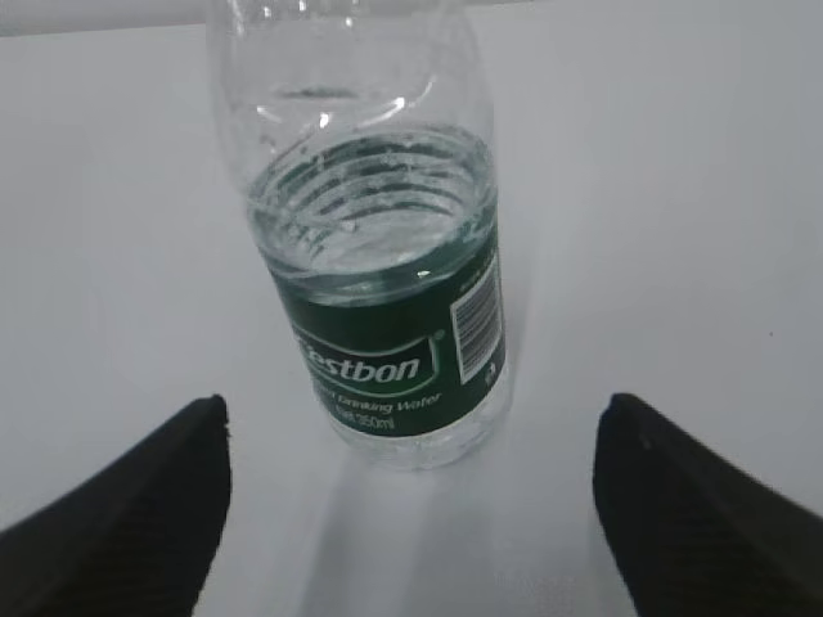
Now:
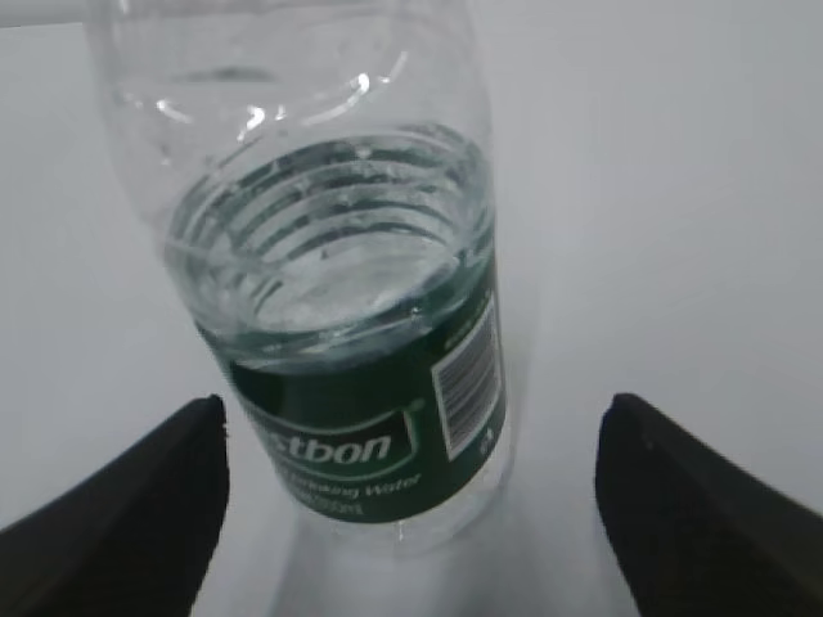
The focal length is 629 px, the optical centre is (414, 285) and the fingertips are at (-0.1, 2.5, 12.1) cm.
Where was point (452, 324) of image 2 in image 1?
[466, 273]
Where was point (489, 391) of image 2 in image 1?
[492, 332]
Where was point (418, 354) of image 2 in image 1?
[441, 292]
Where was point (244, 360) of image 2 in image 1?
[303, 295]
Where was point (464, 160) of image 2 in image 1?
[473, 152]
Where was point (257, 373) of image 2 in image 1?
[314, 305]
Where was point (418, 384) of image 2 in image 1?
[440, 316]
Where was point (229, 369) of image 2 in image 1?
[290, 303]
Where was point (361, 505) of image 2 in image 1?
[393, 420]
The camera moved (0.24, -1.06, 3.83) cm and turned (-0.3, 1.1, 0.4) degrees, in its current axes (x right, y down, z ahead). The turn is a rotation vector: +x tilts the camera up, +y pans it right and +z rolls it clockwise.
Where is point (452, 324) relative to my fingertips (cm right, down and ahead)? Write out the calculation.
Same point in image 1: (466, 273)
Lens distortion: small
Without the rotation = (466, 273) rotated by (0.3, -1.1, -0.4) degrees = (454, 269)
Shift in y = 269 - 324 = -55 px
Pixels from centre = 269 - 285 = -16 px
Depth = (focal length * move down - pixels from centre * move ahead) / shift = (629 * (-1.06) - (-16) * 3.83) / (-55) = (-666.74 - (-61.28)) / (-55) = -605.46 / (-55) = 11.0 cm
Right of the camera = (x - centre x) * depth / focal length = (452 - 414) * 11.0 / 629 = 0.7 cm
Down from the camera = (y - centre y) * depth / focal length = (324 - 285) * 11.0 / 629 = 0.7 cm
Offset = (right, down, depth) - fingertips = (0.7, 0.7, 11.0) - (-0.1, 2.5, 12.1) = (0.8, -1.8, -1.1) cm
Between the fingers? no
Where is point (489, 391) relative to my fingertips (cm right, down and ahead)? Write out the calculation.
Same point in image 1: (492, 332)
Lens distortion: small
Without the rotation = (492, 332) rotated by (0.3, -1.1, -0.4) degrees = (480, 328)
Shift in y = 328 - 391 = -63 px
Pixels from centre = 328 - 285 = 43 px
Depth = (focal length * move down - pixels from centre * move ahead) / shift = (629 * (-1.06) - 43 * 3.83) / (-63) = (-666.74 - 164.69) / (-63) = -831.43 / (-63) = 13.2 cm
Right of the camera = (x - centre x) * depth / focal length = (489 - 414) * 13.2 / 629 = 1.6 cm
Down from the camera = (y - centre y) * depth / focal length = (391 - 285) * 13.2 / 629 = 2.2 cm
Offset = (right, down, depth) - fingertips = (1.6, 2.2, 13.2) - (-0.1, 2.5, 12.1) = (1.7, -0.3, 1.1) cm
Between the fingers? maybe
